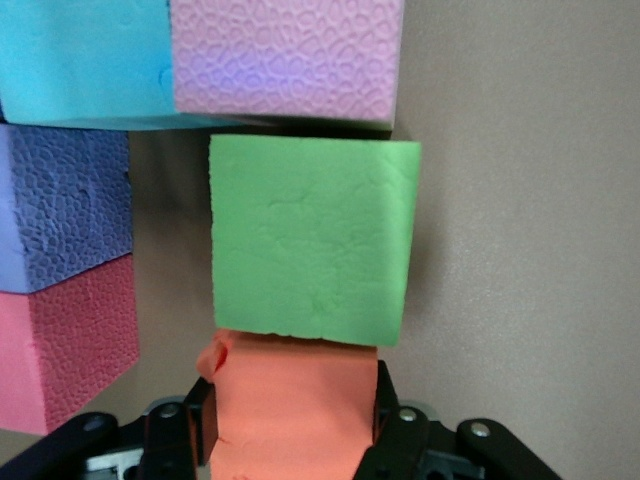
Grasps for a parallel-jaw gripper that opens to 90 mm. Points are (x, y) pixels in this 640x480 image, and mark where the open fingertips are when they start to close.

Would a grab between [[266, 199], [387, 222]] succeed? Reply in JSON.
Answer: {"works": false, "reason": "too_narrow"}

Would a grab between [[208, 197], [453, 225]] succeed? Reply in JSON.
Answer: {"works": true}

